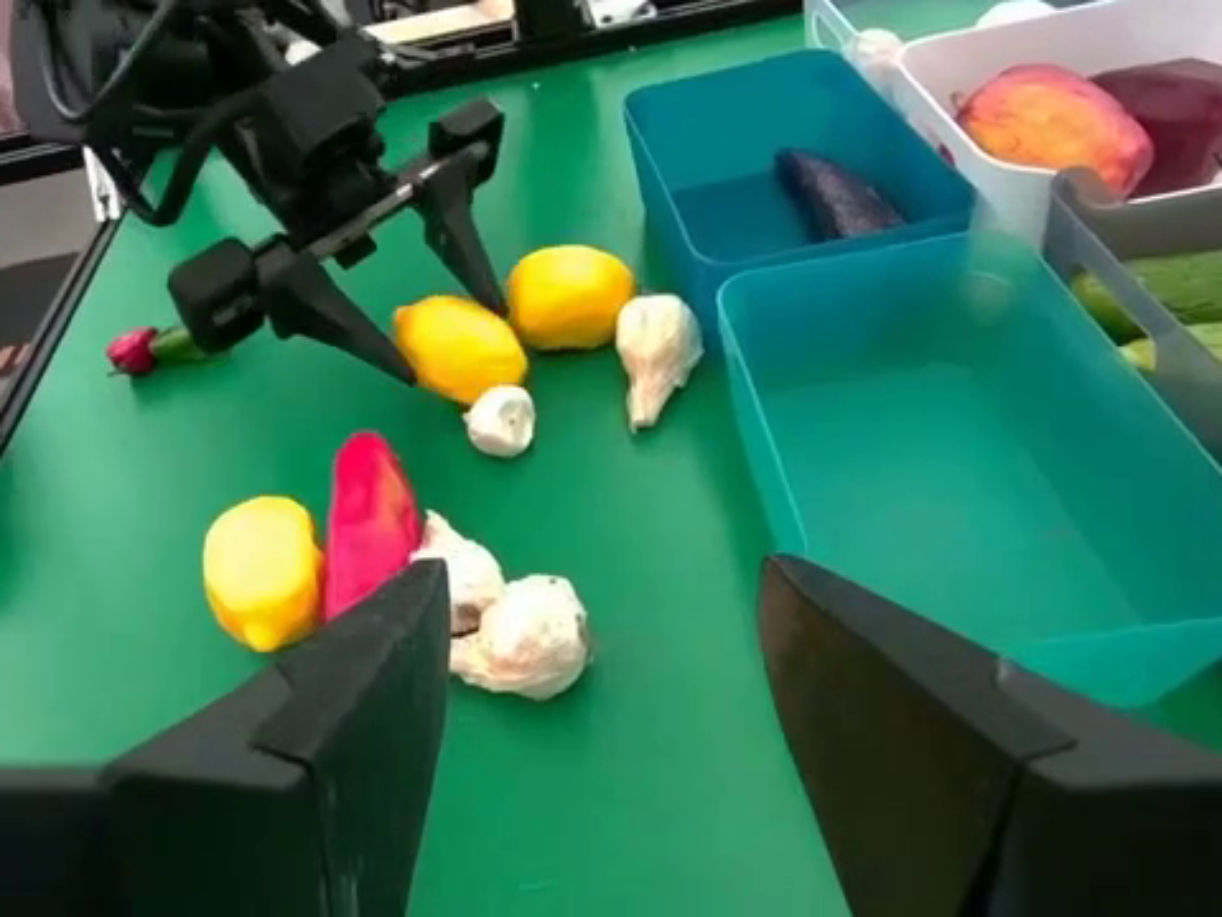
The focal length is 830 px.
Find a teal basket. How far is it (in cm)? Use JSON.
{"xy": [986, 475], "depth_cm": 33.4}
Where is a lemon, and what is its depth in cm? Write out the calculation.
Location: (574, 289)
Opposite edges: (510, 296), (630, 296)
Apparent size = 630 - 510 = 120 px
Physical size ≈ 6.0 cm
Distance from the camera = focal length × physical size / apparent size = 830 × 6.0 / 120 = 41.5 cm
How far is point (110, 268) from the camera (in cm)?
59.7
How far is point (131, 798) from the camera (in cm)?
3.8
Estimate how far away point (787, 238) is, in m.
0.469
